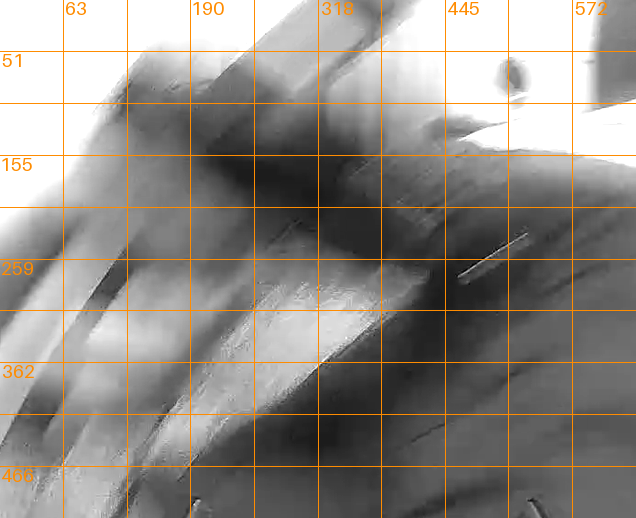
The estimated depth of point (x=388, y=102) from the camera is 2.33 m.
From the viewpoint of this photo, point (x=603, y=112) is 1.57 m away.
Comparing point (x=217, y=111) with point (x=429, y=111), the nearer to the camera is point (x=217, y=111).
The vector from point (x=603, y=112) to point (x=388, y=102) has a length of 0.97 m.
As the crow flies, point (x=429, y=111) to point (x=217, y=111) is 2.43 m.
